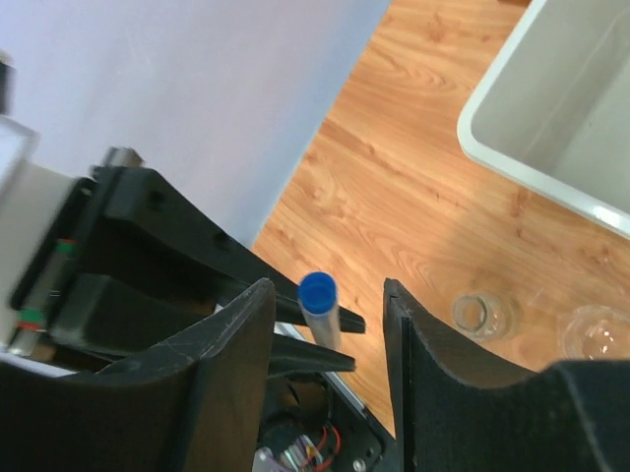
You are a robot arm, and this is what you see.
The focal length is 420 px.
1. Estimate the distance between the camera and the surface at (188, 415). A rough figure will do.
7 cm.
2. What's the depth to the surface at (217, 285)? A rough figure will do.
18 cm.
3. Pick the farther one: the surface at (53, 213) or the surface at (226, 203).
The surface at (226, 203).
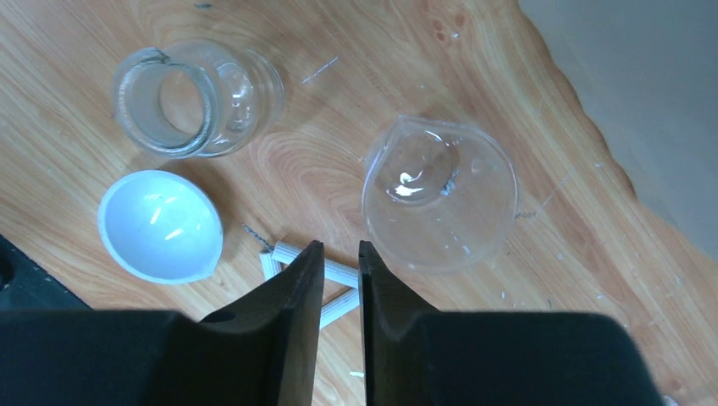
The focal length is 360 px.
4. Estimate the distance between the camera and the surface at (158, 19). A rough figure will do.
18 cm.
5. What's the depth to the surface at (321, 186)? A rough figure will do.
20 cm.
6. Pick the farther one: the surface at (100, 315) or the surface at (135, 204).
The surface at (135, 204).
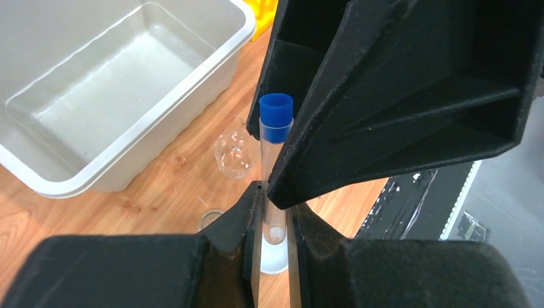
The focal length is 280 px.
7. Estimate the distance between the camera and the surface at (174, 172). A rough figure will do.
40 cm.
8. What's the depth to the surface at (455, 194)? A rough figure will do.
47 cm.
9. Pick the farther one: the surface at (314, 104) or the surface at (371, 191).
The surface at (371, 191).
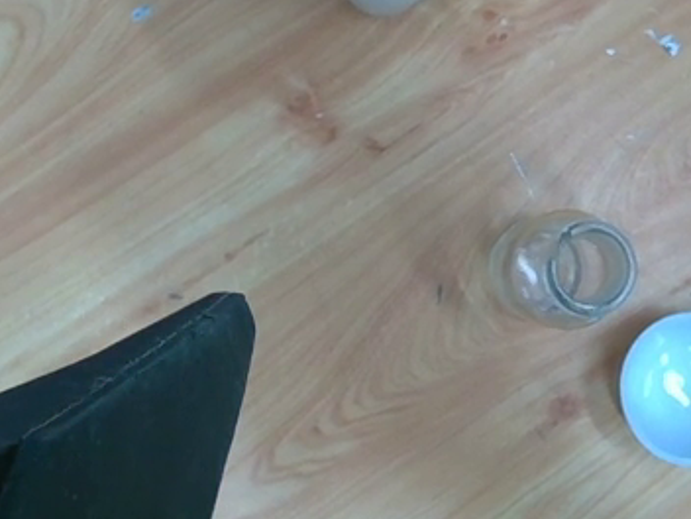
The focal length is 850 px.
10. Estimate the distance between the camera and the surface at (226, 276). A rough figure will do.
37 cm.
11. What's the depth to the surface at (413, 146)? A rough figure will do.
37 cm.
